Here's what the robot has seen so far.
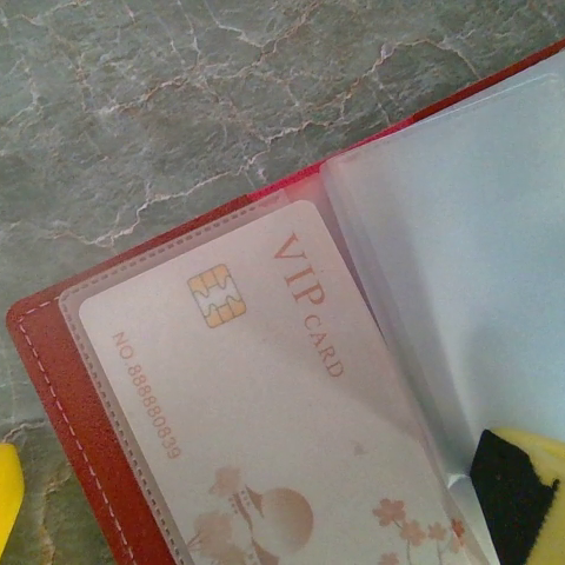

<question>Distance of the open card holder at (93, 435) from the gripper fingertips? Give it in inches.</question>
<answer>1.3</answer>
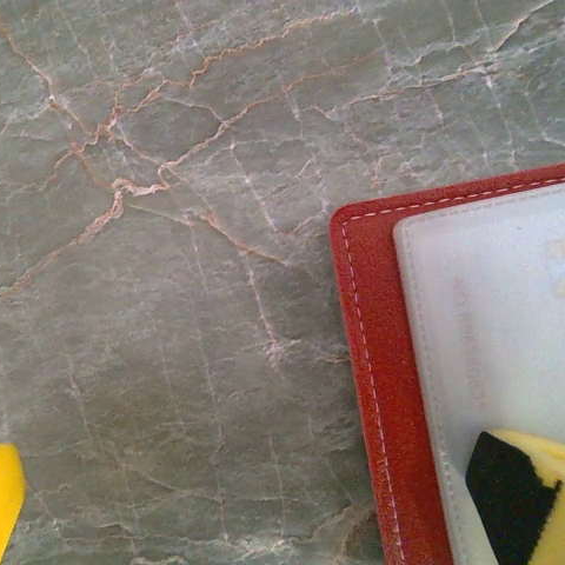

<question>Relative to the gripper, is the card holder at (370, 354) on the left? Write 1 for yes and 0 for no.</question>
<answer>0</answer>
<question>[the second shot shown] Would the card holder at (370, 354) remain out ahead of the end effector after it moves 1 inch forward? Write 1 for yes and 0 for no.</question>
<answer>0</answer>
